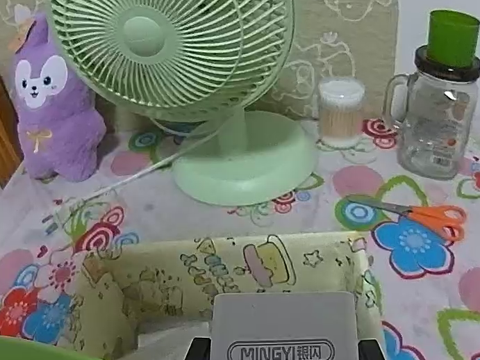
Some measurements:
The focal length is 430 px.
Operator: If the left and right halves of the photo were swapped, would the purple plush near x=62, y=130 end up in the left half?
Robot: no
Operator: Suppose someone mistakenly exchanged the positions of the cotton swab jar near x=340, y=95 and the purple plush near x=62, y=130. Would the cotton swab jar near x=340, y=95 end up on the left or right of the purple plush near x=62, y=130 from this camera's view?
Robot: left
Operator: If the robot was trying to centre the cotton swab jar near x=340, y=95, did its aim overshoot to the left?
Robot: yes
